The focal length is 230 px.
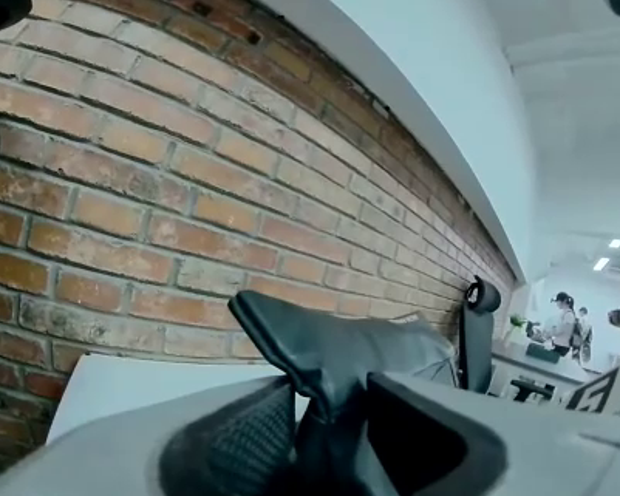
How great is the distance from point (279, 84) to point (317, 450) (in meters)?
0.541

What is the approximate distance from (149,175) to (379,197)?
1.693 ft

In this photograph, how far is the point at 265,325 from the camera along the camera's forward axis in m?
0.098

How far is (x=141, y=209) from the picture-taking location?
1.050 ft

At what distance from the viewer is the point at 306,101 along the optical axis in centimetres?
45.8

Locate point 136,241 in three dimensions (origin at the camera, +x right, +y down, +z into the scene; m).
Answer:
(-0.264, -0.013, 0.319)

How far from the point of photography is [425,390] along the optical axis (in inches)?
2.74

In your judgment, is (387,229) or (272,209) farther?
(387,229)

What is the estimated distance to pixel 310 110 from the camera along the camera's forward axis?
0.465 meters

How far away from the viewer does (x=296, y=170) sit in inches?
18.19

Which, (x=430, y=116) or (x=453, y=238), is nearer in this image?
(x=430, y=116)

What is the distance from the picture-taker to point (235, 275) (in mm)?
410

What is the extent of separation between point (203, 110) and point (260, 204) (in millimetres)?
192

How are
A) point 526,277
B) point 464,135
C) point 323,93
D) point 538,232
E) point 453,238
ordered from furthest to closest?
point 526,277 > point 538,232 > point 453,238 > point 464,135 > point 323,93

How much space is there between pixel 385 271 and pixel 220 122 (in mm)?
542

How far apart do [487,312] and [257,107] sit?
52.37 inches

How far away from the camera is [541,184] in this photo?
46.00 inches

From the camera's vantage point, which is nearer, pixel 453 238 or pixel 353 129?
pixel 353 129

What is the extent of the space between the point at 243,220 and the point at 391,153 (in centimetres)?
46.1

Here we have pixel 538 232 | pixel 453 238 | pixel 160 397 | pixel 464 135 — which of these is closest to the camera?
pixel 160 397

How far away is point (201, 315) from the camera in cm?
38.0

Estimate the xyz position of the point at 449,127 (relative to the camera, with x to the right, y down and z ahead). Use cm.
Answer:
(36.2, -33.1, 52.7)

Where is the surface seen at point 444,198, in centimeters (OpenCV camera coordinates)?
(51.8, -20.1, 81.6)
